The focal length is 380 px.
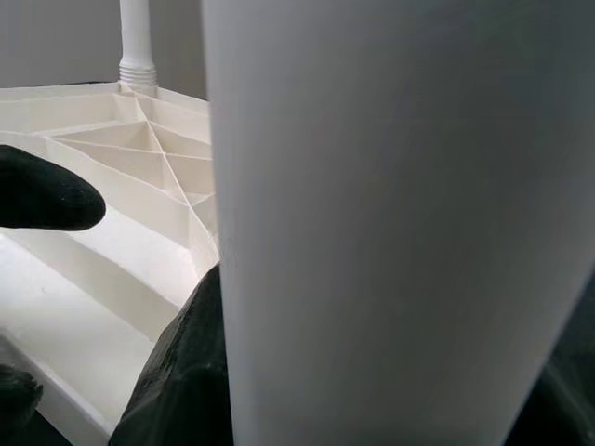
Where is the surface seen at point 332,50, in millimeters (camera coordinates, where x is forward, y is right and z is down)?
(43, 4, -19)

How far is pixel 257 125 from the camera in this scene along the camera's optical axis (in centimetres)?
5.0

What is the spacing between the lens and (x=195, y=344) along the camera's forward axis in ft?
0.20

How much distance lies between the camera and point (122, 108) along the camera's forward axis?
47.3cm

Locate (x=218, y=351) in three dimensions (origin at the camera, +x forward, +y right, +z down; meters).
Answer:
(0.061, -0.013, 0.022)

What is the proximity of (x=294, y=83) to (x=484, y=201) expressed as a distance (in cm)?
2.8

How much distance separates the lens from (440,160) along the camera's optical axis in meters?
0.04

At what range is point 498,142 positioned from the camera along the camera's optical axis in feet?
0.14

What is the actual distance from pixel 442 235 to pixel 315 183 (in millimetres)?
17

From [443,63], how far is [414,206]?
0.02 m

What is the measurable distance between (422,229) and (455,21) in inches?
0.94

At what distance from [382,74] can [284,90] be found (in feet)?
0.04

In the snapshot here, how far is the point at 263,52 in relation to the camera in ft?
0.15

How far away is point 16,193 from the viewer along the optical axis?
12.2 centimetres

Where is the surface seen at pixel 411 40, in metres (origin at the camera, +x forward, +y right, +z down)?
(0.041, 0.012, -0.019)

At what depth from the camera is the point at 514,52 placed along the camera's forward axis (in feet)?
0.13

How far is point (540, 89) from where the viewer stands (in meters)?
0.04

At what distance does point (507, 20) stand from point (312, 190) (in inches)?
1.10
